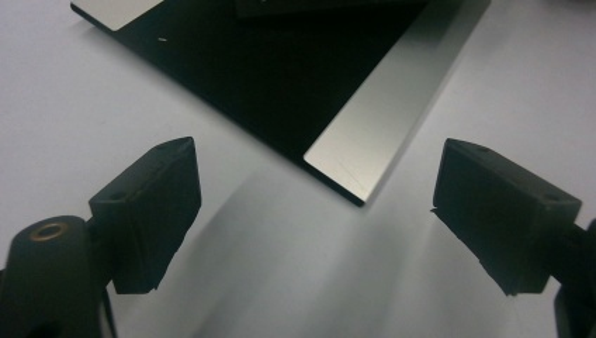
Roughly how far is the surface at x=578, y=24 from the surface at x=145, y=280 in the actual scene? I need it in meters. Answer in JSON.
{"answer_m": 0.269}
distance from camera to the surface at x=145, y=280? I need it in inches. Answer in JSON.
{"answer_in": 2.6}
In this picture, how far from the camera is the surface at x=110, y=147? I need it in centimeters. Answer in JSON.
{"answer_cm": 11.9}
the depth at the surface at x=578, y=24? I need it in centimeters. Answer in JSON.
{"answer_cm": 19.0}
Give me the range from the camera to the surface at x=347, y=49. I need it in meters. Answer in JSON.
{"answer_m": 0.156}
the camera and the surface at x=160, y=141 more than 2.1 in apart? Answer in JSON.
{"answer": true}
